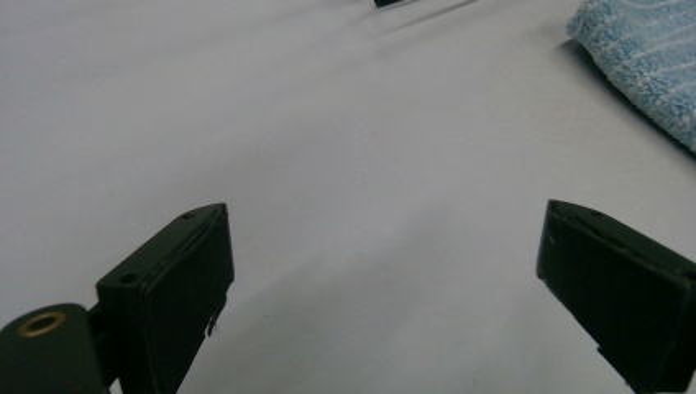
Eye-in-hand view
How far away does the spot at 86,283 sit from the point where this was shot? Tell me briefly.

12.6 centimeters.

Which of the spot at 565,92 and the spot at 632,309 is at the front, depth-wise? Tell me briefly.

Going with the spot at 632,309.

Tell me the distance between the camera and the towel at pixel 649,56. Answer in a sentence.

The depth is 20.0 centimeters.

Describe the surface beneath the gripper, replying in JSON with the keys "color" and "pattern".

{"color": "white", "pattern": "plain"}

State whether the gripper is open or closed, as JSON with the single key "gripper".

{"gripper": "open"}

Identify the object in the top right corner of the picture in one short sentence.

It is a fluffy light blue towel with pale stripes.

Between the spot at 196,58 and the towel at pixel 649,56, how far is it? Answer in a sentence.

It comes to 25.5 centimeters.

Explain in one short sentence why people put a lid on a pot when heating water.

A lid traps heat, so the water boils sooner.

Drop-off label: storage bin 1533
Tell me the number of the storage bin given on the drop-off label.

Bin 1533

